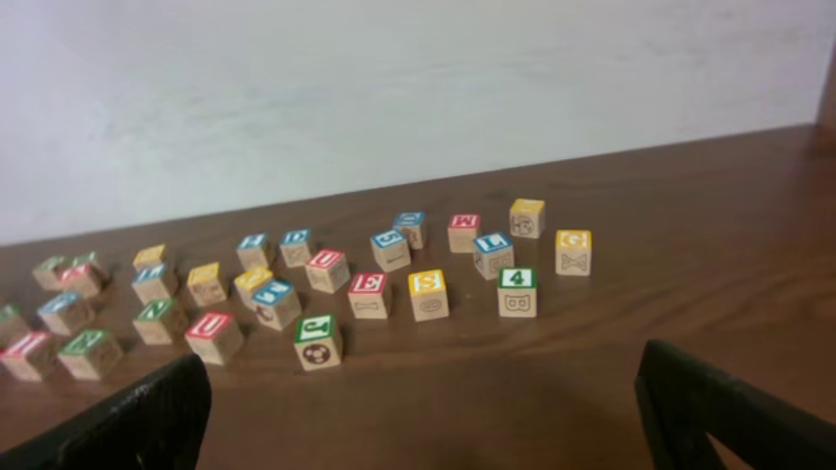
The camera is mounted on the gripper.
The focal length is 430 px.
[request] How far forward must the end effector still travel before its fingertips draw level with the green-faced cube seen at (318, 341)? Tell me briefly.
[reply] About 18.9 centimeters along the axis.
[request] gripper to the red-faced cube seen at (213, 337): go left or go right? Tell me briefly.
[reply] Looks like left.
[request] Give the horizontal offset in the image from the fingertips to the green-faced cube seen at (318, 341). Tell me briefly.
[reply] 7.4 centimeters left, roughly.
